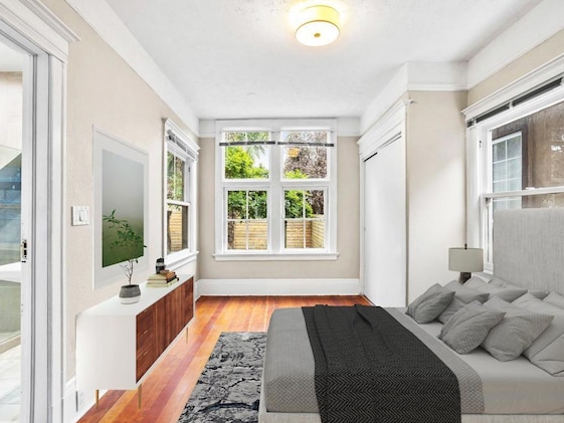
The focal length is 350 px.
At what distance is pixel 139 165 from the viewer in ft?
10.6

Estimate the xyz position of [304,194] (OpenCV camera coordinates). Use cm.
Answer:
(36, -28, 581)

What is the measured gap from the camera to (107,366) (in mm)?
2222

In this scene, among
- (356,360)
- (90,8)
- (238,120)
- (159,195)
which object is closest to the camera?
(356,360)

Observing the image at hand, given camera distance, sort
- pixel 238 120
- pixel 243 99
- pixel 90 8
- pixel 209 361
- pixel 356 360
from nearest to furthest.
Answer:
1. pixel 356 360
2. pixel 90 8
3. pixel 209 361
4. pixel 243 99
5. pixel 238 120

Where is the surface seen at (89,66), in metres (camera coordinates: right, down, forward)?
(-1.32, -1.00, 2.40)

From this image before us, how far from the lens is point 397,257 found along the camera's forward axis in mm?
4088

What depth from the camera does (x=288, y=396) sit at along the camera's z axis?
68.4 inches

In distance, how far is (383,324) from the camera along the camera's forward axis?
8.11 ft

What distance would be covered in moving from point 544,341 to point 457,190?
2060mm

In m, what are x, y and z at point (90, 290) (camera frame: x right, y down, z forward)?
(-1.33, 0.55, 2.42)

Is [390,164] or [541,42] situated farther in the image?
[390,164]

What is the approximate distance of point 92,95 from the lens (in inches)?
96.1

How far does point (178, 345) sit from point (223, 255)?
2.30m

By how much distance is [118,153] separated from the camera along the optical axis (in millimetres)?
2837

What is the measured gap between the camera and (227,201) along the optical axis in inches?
229

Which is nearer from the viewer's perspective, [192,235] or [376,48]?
[376,48]

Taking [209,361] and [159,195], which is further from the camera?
[159,195]

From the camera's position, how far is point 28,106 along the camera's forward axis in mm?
1989

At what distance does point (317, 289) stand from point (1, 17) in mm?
5033

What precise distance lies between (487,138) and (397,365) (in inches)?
105

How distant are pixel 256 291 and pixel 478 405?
4.26m

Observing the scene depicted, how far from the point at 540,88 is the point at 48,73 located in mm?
3341
